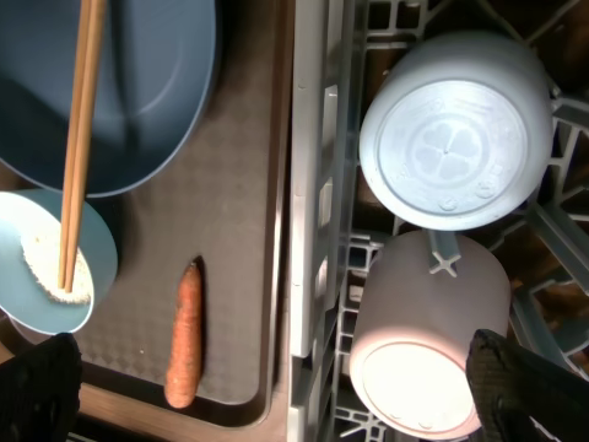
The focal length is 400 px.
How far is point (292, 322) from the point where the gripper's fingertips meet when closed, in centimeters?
7.8

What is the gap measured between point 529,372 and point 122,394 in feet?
1.299

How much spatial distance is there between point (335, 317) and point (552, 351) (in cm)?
11.2

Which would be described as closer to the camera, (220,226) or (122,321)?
(220,226)

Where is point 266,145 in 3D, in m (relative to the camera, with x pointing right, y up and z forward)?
(-0.018, 0.047, 0.250)

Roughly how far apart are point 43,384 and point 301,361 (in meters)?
0.124

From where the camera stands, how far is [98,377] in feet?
1.242

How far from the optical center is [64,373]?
9.1 centimetres

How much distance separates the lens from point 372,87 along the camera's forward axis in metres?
0.222

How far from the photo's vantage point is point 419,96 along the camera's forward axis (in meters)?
0.147

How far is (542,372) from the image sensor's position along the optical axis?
0.075 meters

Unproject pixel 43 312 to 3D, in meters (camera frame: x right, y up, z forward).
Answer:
(-0.213, -0.078, 0.321)

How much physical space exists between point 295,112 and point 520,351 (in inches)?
3.83

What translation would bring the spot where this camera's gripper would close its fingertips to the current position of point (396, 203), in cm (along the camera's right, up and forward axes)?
(4.9, 4.2, 7.1)

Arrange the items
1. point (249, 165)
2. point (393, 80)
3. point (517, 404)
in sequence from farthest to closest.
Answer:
point (249, 165) → point (393, 80) → point (517, 404)

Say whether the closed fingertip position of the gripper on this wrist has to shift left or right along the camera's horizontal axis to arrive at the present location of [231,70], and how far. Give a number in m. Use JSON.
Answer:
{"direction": "left", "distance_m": 0.031}

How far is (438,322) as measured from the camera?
6.41 inches

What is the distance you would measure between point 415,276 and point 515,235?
0.274ft

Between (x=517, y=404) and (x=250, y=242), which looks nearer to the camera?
(x=517, y=404)

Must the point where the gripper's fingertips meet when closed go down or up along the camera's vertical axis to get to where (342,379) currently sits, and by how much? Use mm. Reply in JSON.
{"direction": "down", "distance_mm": 85}

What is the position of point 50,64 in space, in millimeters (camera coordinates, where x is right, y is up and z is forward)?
(-171, 110, 264)

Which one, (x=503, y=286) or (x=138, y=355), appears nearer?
(x=503, y=286)

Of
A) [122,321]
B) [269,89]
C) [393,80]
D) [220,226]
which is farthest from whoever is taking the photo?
[122,321]

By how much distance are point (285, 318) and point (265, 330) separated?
2.4cm

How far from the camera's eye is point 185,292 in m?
0.289

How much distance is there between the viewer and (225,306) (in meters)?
0.305

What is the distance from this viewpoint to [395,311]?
17.2 cm
